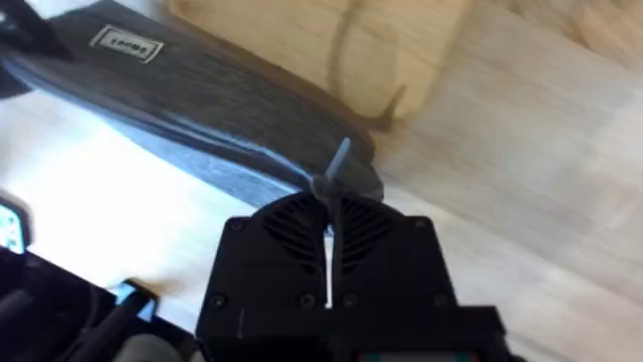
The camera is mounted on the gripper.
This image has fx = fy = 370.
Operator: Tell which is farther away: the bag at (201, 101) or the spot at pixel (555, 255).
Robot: the spot at pixel (555, 255)
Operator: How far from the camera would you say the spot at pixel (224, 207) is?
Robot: 33.7 centimeters
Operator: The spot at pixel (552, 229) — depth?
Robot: 26.6 centimeters
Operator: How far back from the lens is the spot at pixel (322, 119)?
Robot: 22.8 centimeters
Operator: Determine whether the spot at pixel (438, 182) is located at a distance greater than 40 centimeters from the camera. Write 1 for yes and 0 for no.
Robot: 0
